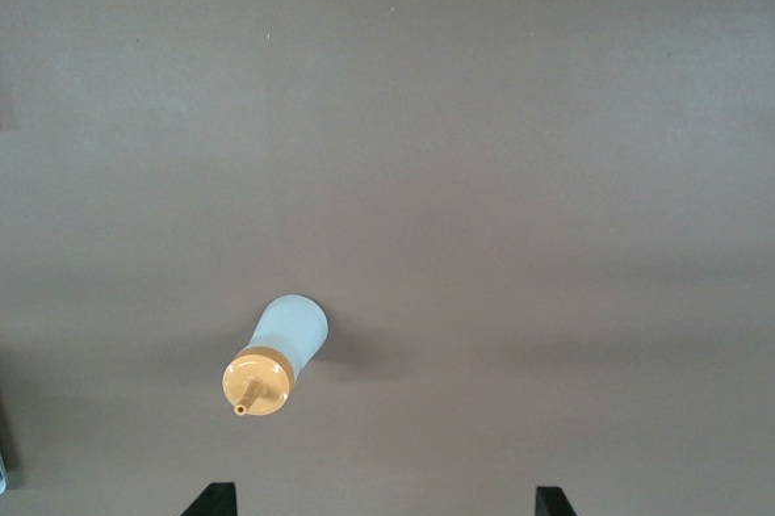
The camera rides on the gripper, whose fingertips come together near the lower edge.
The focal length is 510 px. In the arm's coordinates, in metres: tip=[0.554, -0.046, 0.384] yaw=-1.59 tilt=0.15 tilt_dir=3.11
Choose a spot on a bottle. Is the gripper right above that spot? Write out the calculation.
Bottle: pixel (258, 382)
Where the gripper would land: (409, 273)
Offset right in the image: about -0.117 m
Offset up in the image: about -0.054 m
Image right, in the arm's axes = (cos(yaw), sin(yaw)) = (cos(-1.59), sin(-1.59)) = (-0.019, -1.000)
Image up, in the arm's axes = (-sin(yaw), cos(yaw)) = (1.000, -0.019)
Move = offset right * image right + offset up * image up = -0.117 * (-0.019, -1.000) + (-0.054) * (1.000, -0.019) = (-0.052, 0.118) m
Target = tip + move = (0.554, -0.046) + (-0.052, 0.118) = (0.502, 0.072) m
Distance to move = sqrt((-0.052)^2 + 0.118^2) = 0.129 m
Lined up (within 0.02 m)? 0.129 >= 0.02, so no
